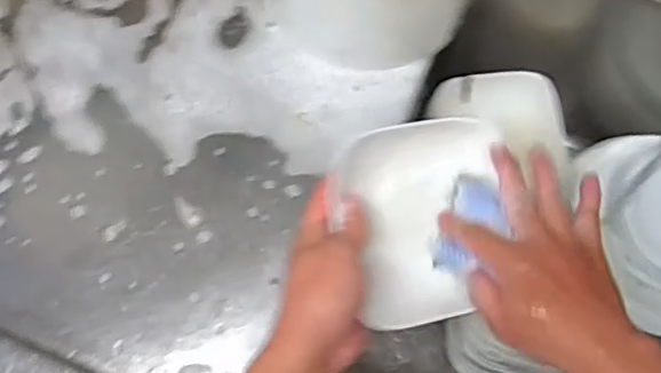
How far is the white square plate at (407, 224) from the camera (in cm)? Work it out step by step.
Opposite edges: (417, 121), (417, 326)
Physical size ≈ 16.4 cm
Apparent size = 326 - 121 = 205 px
Focal length ≈ 670 px
Depth = focal length × physical size / apparent size = 670 × 16.4 / 205 = 53.6 cm
